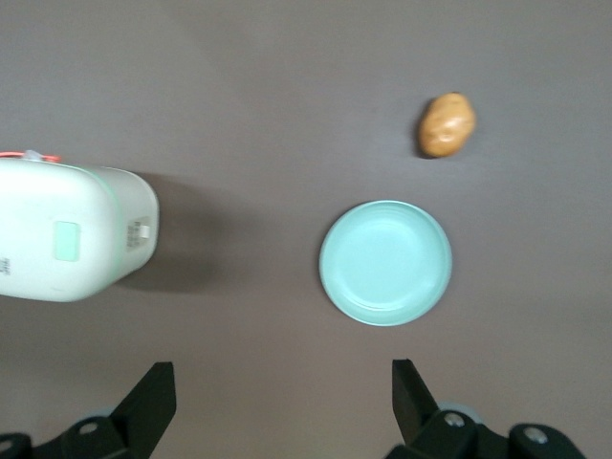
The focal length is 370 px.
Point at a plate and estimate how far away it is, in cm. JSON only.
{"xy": [385, 260], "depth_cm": 57.9}
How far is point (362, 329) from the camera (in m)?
0.61
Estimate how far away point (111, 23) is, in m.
0.54
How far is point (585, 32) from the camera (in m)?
0.53
